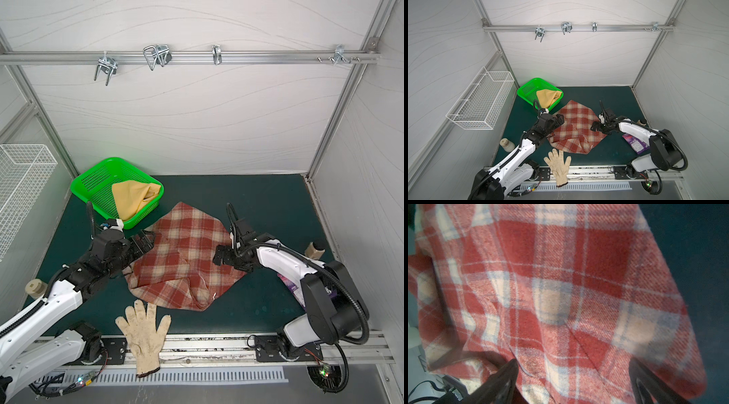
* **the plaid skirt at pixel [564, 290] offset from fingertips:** 0.2 inches left; 1.9 inches up; 1.4 inches forward
